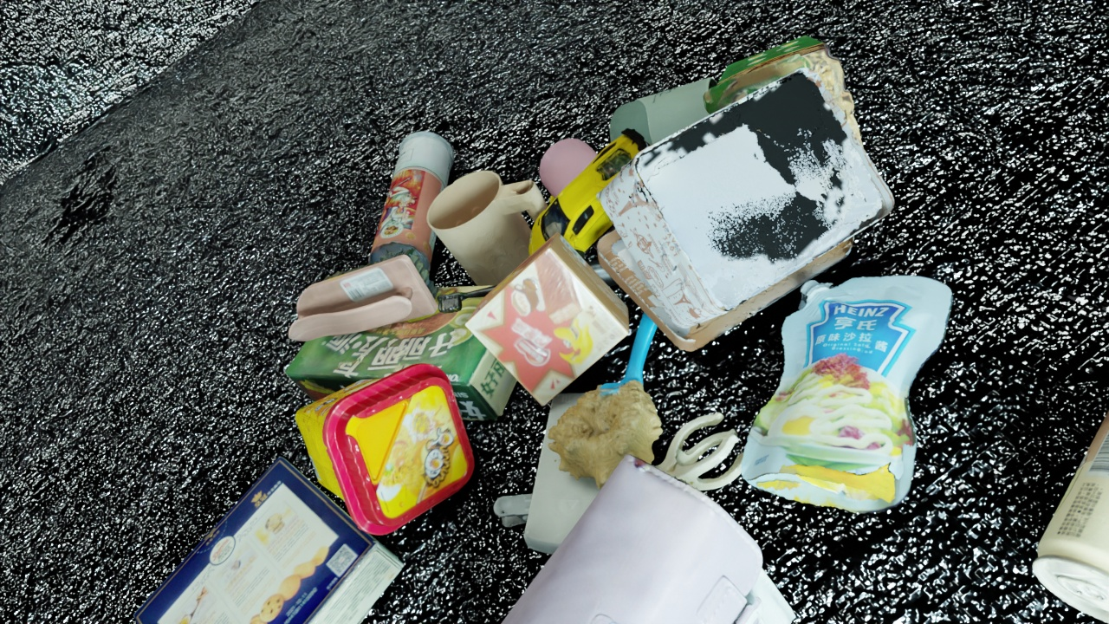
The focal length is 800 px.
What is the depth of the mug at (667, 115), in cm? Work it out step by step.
Edges: (609, 132), (704, 102)
Actual size parallel to the image plane ≈ 10.2 cm
Size in the image = √((704 − 609)² + (132 − 102)²) = 100 px
Distance = focal length × actual size ÷ size in the image = 800 × 10.2 ÷ 100 = 81.6 cm
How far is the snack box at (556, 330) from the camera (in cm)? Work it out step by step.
Edges: (502, 365), (598, 275)
Actual size parallel to the image plane ≈ 10.8 cm
Size in the image = √((598 − 502)² + (365 − 275)²) = 132 px
Distance = focal length × actual size ÷ size in the image = 800 × 10.8 ÷ 132 = 65.5 cm
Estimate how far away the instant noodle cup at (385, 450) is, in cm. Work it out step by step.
Edges: (318, 479), (463, 423)
Actual size parallel to the image plane ≈ 13.0 cm
Size in the image = √((463 − 318)² + (479 − 423)²) = 155 px
Distance = focal length × actual size ÷ size in the image = 800 × 13.0 ÷ 155 = 67.1 cm
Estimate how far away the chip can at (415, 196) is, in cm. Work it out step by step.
Edges: (433, 132), (399, 255)
Actual size parallel to the image plane ≈ 15.3 cm
Size in the image = √((433 − 399)² + (255 − 132)²) = 128 px
Distance = focal length × actual size ÷ size in the image = 800 × 15.3 ÷ 128 = 95.6 cm
